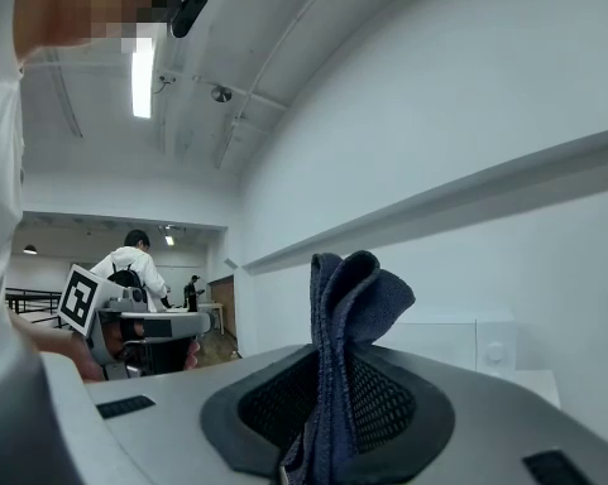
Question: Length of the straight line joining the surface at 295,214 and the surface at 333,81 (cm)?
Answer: 115.8 cm

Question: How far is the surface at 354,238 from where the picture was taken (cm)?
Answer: 121.8 cm

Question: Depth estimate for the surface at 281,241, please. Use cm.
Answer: 175.6 cm

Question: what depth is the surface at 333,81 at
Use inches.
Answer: 51.0 in

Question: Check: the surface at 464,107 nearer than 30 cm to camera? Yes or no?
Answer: No

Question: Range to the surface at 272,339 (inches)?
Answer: 87.7 in

